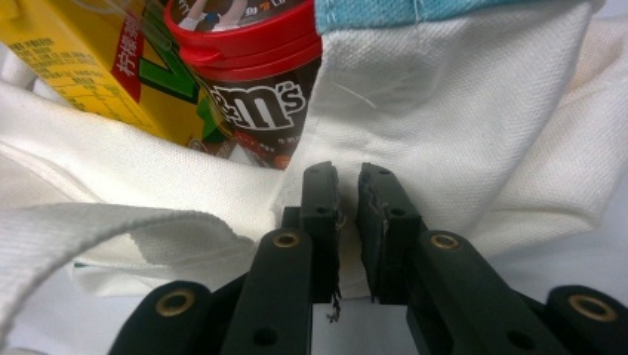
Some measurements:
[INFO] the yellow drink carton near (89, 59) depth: 10.4 cm
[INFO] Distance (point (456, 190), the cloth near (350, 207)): 3.3 cm
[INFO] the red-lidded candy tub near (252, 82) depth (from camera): 9.5 cm
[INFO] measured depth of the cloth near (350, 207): 9.6 cm
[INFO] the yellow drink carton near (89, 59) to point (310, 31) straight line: 7.3 cm
